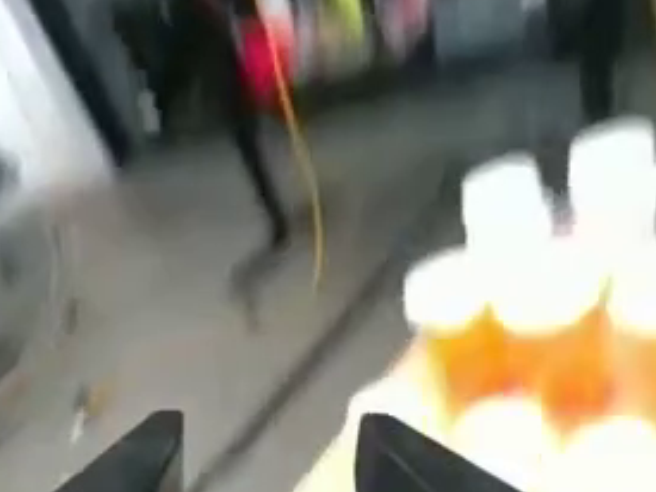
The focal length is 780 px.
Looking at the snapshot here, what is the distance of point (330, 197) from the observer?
3.358 m

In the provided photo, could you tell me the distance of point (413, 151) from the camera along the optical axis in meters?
3.404

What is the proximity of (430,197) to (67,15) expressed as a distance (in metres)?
2.108

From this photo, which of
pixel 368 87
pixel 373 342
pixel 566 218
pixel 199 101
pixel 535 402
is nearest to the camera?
pixel 535 402

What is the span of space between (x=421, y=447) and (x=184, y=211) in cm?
379.2

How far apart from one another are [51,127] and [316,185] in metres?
1.710

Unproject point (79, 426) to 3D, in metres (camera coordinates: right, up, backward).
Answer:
(-0.798, -0.578, -2.366)

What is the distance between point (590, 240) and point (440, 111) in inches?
128.06

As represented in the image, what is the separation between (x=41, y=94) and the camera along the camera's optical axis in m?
4.221

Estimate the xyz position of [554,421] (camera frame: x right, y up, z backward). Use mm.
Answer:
(107, -85, -386)

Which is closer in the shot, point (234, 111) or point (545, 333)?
point (545, 333)

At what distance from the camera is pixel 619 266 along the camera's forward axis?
407 mm

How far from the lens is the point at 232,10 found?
117.54 inches

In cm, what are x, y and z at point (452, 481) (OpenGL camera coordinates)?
(1.3, -2.5, -8.3)

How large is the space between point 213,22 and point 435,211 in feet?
3.593

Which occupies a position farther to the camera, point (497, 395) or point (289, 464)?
point (289, 464)

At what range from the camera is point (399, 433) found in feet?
0.316

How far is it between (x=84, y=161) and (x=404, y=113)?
187.6 centimetres

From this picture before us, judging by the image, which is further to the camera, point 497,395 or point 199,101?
point 199,101

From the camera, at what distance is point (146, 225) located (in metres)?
3.846

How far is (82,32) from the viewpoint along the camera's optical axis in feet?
12.593

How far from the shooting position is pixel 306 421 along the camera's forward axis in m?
2.006

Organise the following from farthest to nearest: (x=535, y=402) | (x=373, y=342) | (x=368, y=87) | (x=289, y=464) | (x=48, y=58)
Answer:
(x=48, y=58), (x=368, y=87), (x=373, y=342), (x=289, y=464), (x=535, y=402)
